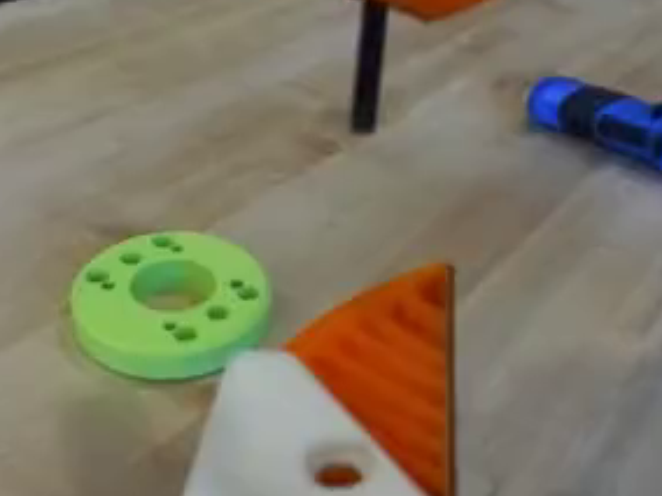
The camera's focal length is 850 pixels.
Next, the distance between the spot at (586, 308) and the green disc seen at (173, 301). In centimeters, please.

20.9 centimeters

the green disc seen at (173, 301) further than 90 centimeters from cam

No

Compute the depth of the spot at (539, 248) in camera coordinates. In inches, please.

18.8 inches

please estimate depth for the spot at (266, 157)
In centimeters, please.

53.6 centimeters

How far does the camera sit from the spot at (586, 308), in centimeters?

43.5 centimeters

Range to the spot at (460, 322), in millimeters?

421 millimeters

